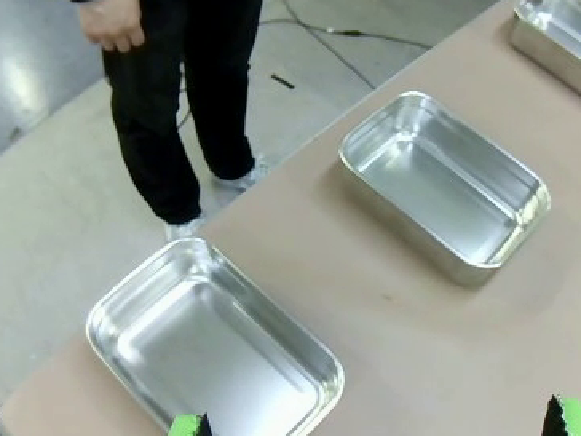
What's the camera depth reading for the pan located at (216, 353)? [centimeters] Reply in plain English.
Looks like 47.8cm.

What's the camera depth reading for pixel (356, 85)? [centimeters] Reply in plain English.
Looks like 187.9cm.

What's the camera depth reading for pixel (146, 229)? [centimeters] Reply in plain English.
Looks like 148.3cm.

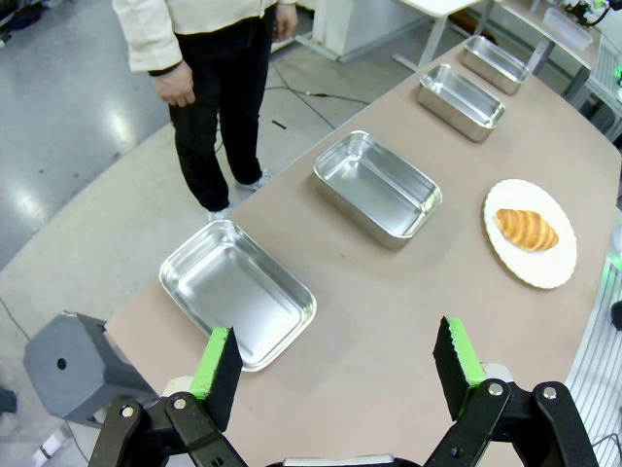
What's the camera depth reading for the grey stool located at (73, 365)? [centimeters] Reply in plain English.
Looks like 53.2cm.

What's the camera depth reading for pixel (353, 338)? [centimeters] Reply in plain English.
Looks like 46.9cm.

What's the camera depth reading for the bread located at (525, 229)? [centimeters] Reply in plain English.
Looks like 53.9cm.

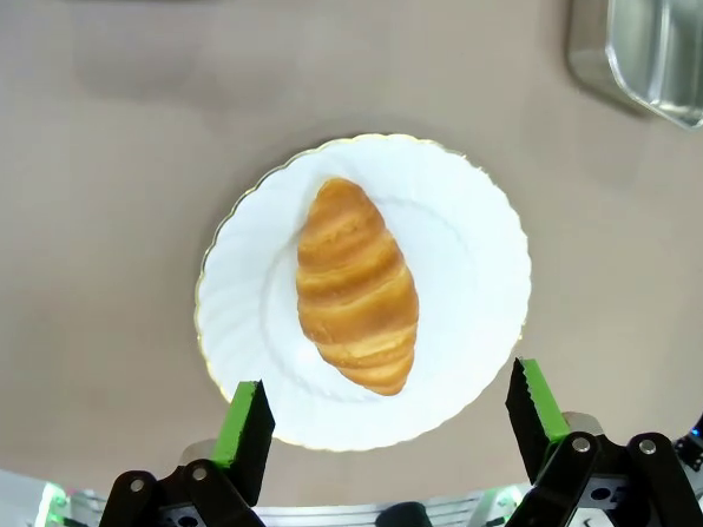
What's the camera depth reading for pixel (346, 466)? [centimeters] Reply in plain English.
Looks like 32.4cm.

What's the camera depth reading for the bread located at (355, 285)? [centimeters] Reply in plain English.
Looks like 22.2cm.

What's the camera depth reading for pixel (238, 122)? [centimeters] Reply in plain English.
Looks like 22.2cm.

